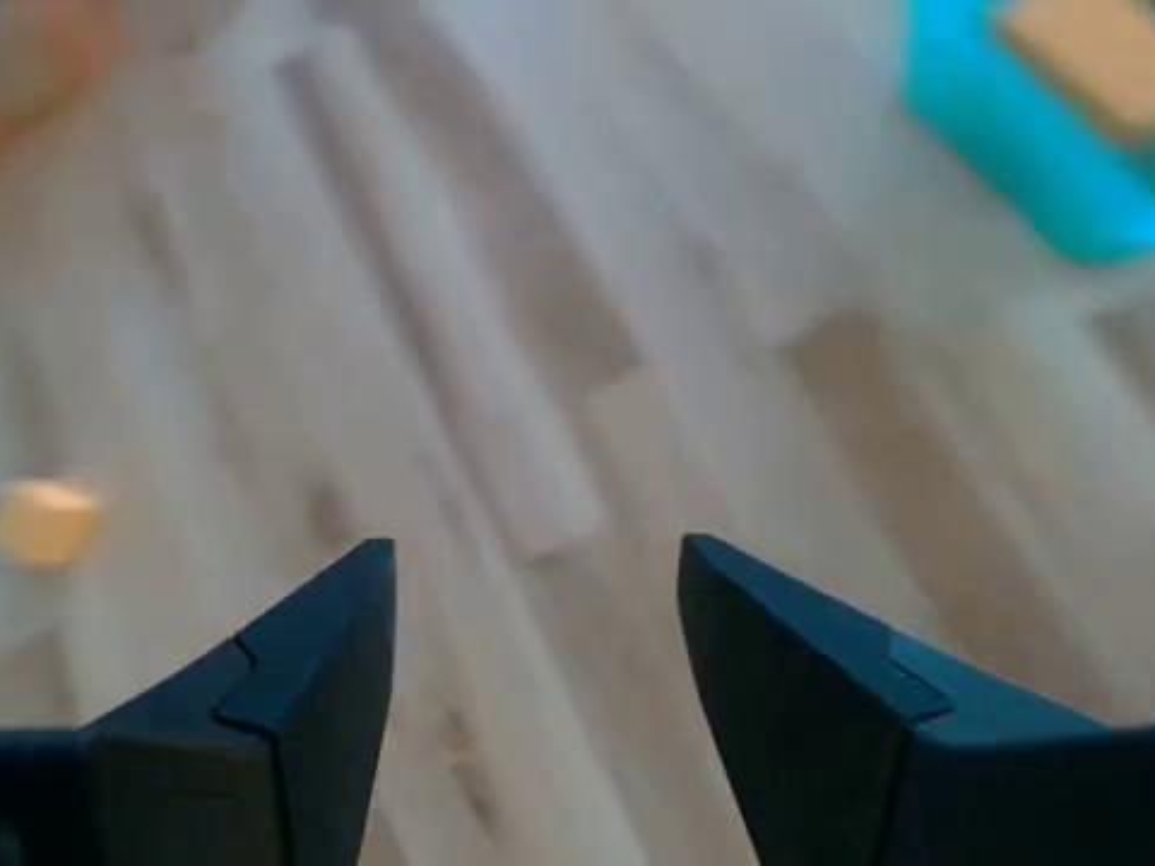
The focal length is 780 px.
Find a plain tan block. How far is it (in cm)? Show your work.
Location: (49, 513)
Edge pixels: (48, 482), (48, 566)
Span in pixels = 566 - 482 = 84 px
Physical span ≈ 4.1 cm
Depth = focal length * physical span / span in pixels = 780 * 4.1 / 84 = 38.1 cm
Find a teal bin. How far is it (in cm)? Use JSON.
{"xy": [1117, 205], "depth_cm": 22.3}
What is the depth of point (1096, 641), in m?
0.258
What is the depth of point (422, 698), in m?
0.318
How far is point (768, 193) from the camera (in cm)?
30.9
